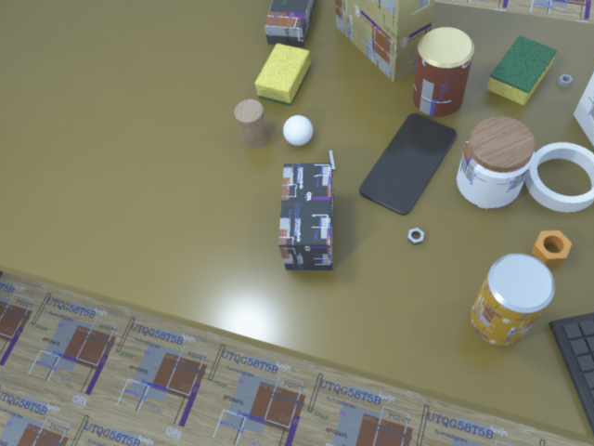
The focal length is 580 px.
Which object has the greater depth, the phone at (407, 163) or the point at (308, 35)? the point at (308, 35)
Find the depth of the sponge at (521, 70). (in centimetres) around 83.4 centimetres
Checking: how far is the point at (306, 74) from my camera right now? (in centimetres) around 91.3 centimetres
